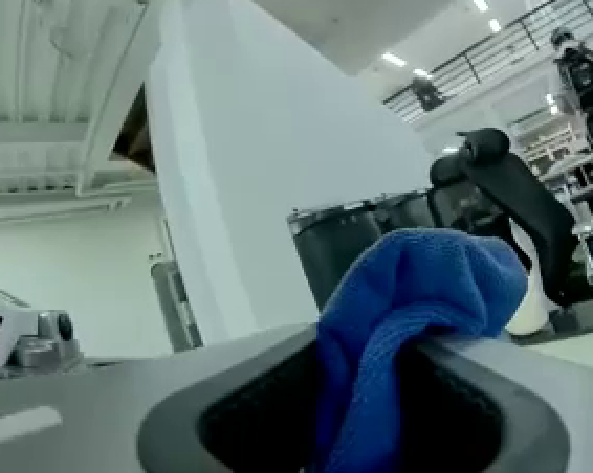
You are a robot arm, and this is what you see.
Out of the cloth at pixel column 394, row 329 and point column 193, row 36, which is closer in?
the cloth at pixel column 394, row 329
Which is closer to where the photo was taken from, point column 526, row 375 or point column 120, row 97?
point column 526, row 375
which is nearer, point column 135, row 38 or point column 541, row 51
point column 135, row 38
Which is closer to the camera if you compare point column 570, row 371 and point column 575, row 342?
point column 570, row 371
